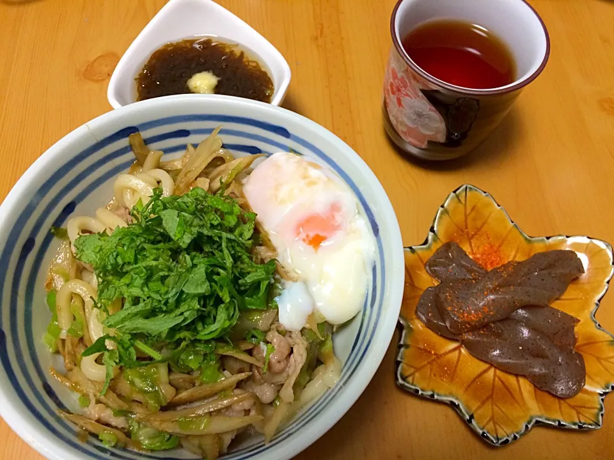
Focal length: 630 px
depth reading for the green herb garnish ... 23.4 cm
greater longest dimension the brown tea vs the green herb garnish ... the green herb garnish
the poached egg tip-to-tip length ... 7.5 cm
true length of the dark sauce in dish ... 6.9 cm
